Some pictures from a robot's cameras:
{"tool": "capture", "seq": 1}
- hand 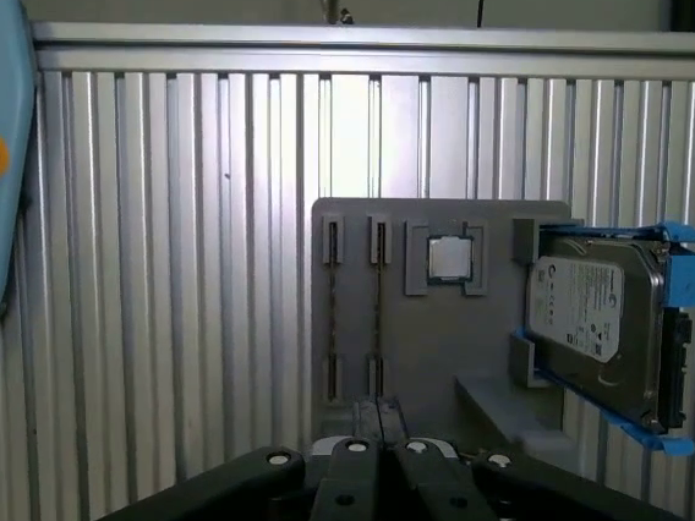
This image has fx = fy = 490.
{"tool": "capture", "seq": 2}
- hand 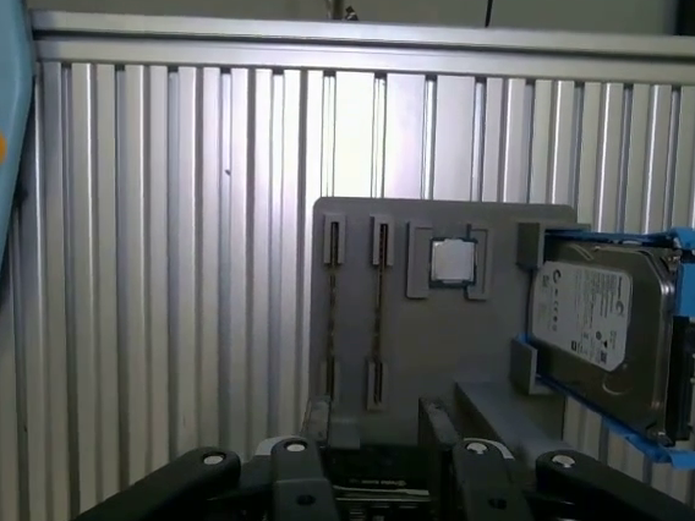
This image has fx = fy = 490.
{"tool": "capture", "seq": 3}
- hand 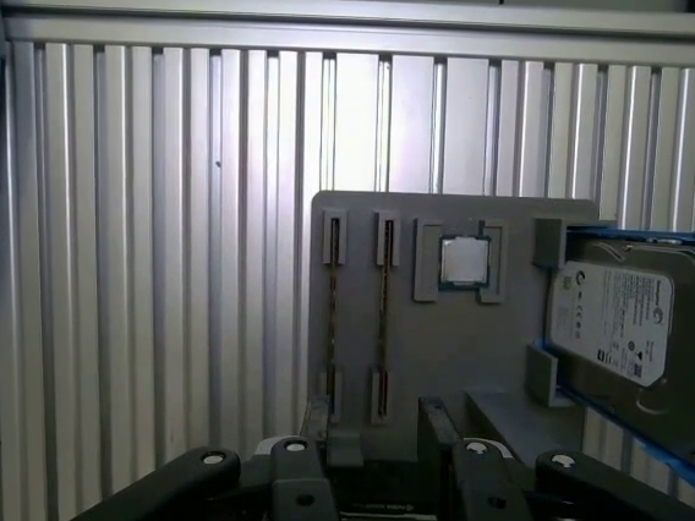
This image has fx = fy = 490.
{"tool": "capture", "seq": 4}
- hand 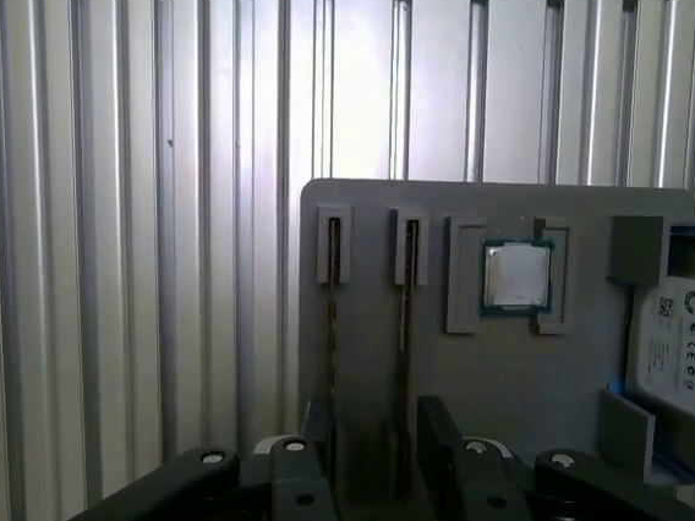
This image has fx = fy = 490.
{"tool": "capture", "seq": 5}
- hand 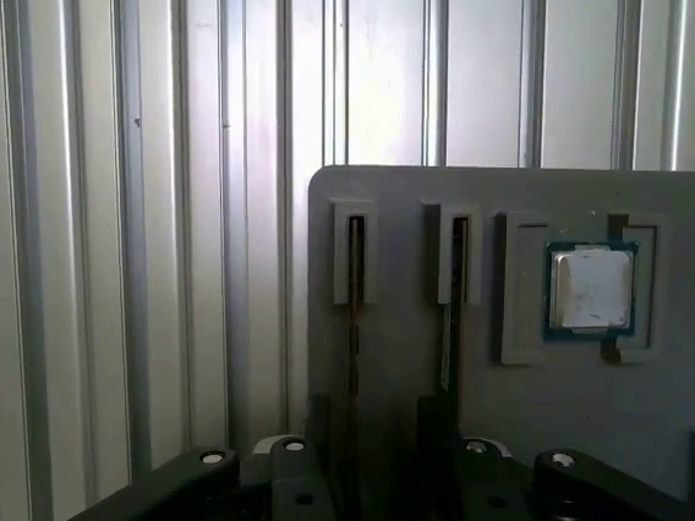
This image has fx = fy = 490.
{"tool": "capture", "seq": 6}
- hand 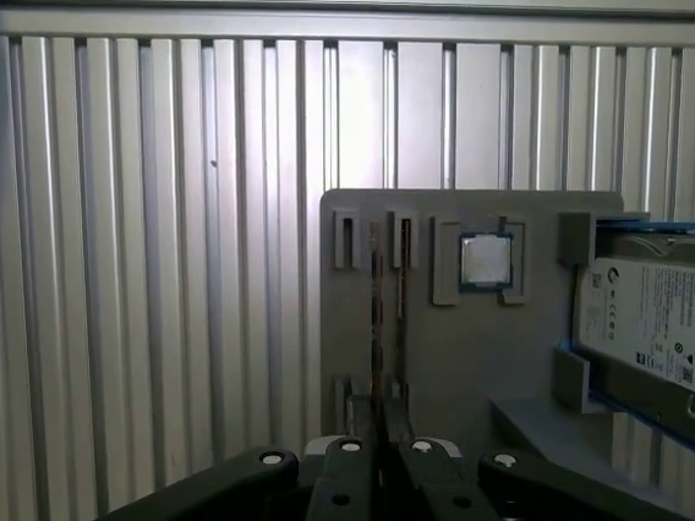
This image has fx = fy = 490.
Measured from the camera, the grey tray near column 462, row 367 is 327 mm away.
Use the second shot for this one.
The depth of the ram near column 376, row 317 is 376 mm.
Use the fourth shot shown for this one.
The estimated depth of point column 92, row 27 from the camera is 234 mm.
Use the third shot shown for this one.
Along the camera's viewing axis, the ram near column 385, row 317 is 343 mm out.
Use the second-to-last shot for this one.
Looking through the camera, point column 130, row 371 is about 193 mm away.
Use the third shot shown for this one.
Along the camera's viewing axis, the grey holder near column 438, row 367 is 352 mm out.
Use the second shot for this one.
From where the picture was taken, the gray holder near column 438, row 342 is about 382 mm away.
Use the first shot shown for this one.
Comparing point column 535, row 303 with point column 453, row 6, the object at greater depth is point column 453, row 6.
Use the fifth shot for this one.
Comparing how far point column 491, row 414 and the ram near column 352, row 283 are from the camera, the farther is point column 491, row 414.
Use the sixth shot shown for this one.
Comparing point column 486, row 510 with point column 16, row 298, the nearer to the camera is point column 486, row 510.
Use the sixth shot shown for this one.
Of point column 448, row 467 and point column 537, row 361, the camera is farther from point column 537, row 361.
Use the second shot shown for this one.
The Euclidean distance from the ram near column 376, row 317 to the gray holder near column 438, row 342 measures 54 mm.
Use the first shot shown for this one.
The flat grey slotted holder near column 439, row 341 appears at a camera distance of 389 mm.
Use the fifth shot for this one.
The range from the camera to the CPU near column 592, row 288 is 181 mm.
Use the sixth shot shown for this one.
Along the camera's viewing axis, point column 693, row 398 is 228 mm out.
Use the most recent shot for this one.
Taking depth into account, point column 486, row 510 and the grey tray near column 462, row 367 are 252 mm apart.
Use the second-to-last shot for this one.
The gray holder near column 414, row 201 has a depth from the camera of 185 mm.
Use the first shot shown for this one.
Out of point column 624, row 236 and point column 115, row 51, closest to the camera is point column 624, row 236.
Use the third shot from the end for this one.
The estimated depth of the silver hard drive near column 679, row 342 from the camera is 216 mm.
